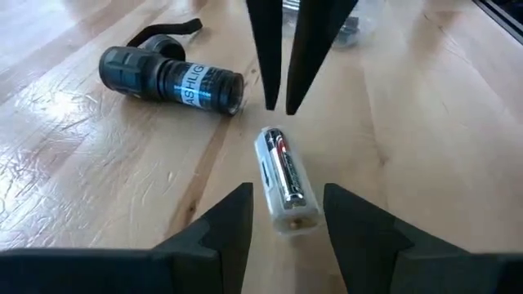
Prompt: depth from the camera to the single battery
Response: 119 mm

